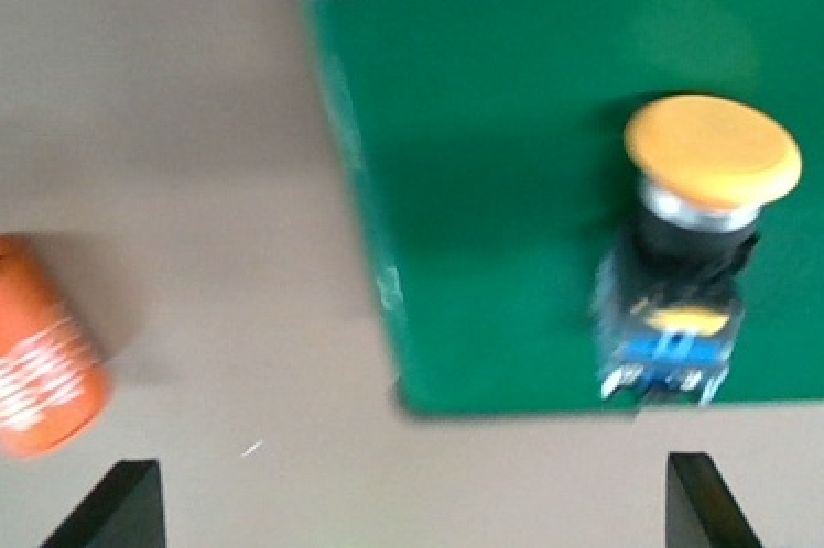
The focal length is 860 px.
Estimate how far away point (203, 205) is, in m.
0.326
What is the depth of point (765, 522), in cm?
42.1
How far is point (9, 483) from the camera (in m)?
0.431
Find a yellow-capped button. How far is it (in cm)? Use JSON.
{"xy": [710, 148], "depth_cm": 20.2}
